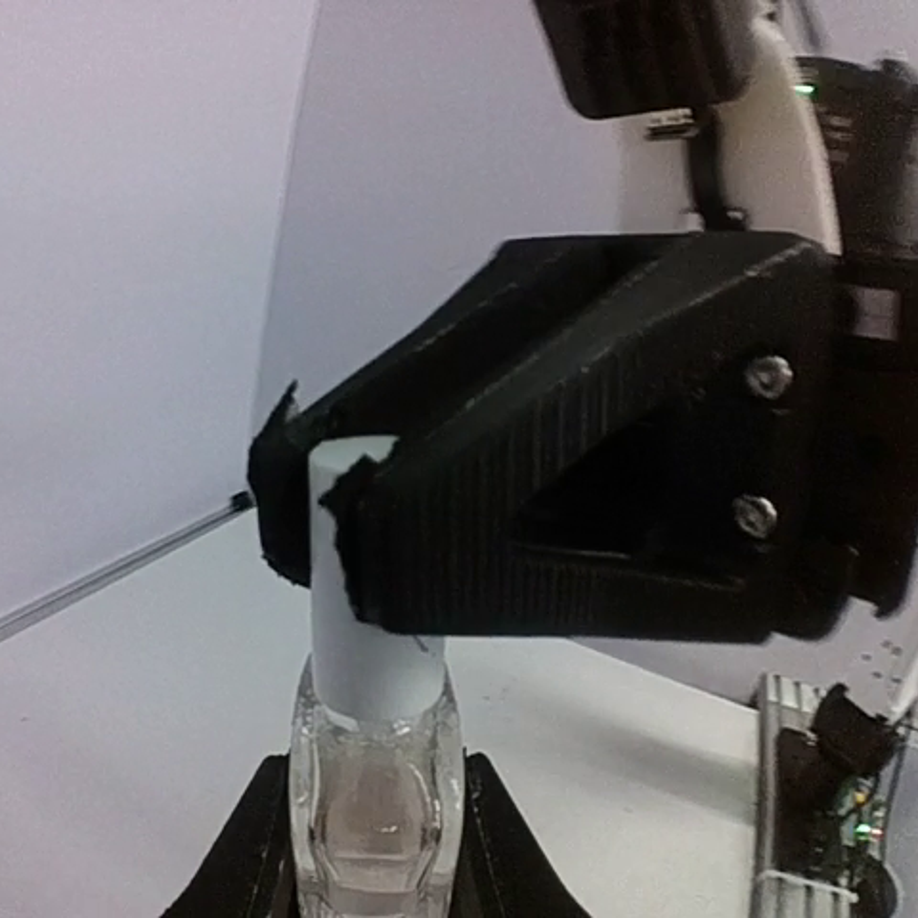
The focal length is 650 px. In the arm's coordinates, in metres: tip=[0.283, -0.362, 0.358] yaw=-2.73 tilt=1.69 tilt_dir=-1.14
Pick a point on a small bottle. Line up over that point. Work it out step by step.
Small bottle: at (379, 769)
Going straight down, the gripper lands at: (383, 776)
Gap right in the picture ≈ -0.003 m
Gap up in the picture ≈ -0.014 m
Picture right, in the arm's axes = (cos(yaw), sin(yaw)) = (cos(-2.73), sin(-2.73)) = (-0.916, -0.400)
Picture up, in the arm's axes = (-sin(yaw), cos(yaw)) = (0.400, -0.916)
Move = gap right × picture right + gap up × picture up = -0.003 × (-0.916, -0.400) + (-0.014) × (0.400, -0.916) = (-0.003, 0.014) m
Target = tip + move = (0.283, -0.362) + (-0.003, 0.014) = (0.280, -0.348) m
Length of the move = √((-0.003)² + 0.014²) = 0.014 m
Already lined up (within 0.02 m)? 0.014 < 0.02, so yes
